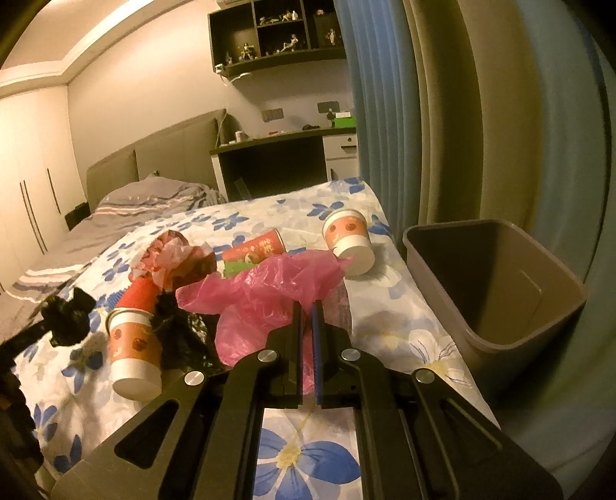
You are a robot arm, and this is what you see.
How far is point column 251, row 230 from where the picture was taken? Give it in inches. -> Close to 19.5 in.
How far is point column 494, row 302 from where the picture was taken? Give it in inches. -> Close to 13.5 in.
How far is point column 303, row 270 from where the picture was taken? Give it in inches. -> Close to 5.0 in.
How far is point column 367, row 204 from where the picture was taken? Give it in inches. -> Close to 21.1 in.
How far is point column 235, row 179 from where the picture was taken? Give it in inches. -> Close to 63.7 in.
